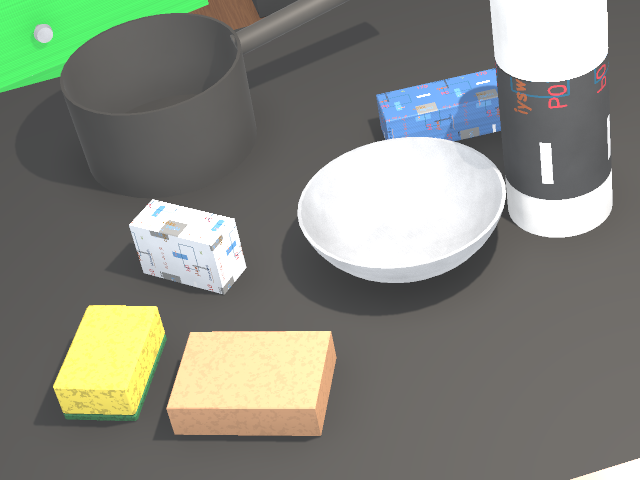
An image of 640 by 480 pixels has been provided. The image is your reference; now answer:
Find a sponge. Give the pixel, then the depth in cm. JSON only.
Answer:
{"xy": [110, 363], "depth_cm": 108.6}

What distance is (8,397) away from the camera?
1.129 meters

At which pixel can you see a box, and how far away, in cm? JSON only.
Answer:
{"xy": [253, 383], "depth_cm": 105.6}

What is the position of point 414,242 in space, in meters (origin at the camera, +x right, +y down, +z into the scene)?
(0.079, 0.002, 1.193)

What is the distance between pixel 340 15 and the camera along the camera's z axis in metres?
1.504

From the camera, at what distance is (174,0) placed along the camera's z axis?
2.145 m

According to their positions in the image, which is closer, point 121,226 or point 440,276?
point 440,276

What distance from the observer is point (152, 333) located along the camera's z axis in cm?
111.9

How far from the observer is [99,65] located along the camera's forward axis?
1371 mm

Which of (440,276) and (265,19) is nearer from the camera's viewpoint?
(440,276)

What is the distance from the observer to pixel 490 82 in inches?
51.00

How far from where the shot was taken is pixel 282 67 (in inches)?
56.78

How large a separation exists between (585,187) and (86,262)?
436 millimetres

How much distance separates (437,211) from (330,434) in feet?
0.846

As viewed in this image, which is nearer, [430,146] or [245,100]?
[430,146]

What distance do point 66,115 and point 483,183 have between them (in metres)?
0.470

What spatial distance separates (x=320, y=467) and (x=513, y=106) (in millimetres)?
321

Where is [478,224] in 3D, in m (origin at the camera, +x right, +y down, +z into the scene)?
(0.132, -0.013, 1.179)

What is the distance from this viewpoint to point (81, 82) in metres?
1.353
